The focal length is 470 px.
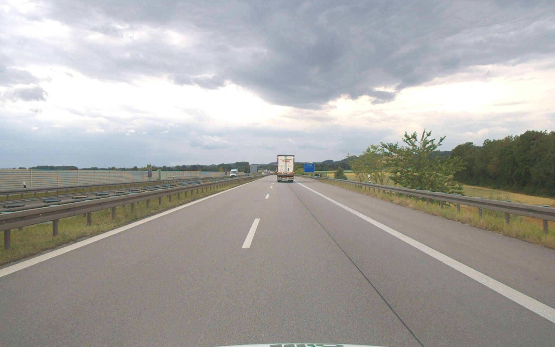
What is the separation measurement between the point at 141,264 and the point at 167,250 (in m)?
1.32

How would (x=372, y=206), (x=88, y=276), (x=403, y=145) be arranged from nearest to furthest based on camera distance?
(x=88, y=276)
(x=372, y=206)
(x=403, y=145)

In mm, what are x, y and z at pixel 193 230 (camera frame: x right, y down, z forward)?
(-2322, 1488, 12275)

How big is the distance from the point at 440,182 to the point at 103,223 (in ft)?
96.9

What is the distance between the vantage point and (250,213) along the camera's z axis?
678 inches

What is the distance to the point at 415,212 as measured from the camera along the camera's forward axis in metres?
18.0

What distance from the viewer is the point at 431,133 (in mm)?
37048

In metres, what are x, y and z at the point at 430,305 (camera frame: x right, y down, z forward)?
(1.75, 1.51, 5.49)

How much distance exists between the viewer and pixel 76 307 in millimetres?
5210

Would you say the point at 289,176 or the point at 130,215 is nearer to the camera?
the point at 130,215

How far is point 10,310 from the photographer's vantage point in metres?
5.11

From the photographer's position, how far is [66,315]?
5039 mm

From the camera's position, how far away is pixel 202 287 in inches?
243

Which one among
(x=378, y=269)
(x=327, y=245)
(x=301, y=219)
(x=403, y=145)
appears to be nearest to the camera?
(x=378, y=269)

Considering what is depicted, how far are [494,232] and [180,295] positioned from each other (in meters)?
9.24

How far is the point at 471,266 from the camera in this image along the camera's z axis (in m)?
7.75

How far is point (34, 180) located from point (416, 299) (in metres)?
41.2

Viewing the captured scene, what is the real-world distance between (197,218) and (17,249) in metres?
6.61

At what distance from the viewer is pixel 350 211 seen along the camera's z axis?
1837 centimetres

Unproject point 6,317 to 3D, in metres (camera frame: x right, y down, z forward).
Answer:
(-2.89, 1.46, 4.91)

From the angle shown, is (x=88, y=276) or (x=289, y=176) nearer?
(x=88, y=276)

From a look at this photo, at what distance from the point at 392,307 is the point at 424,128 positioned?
34.5 metres

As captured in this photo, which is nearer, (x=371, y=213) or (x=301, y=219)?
(x=301, y=219)
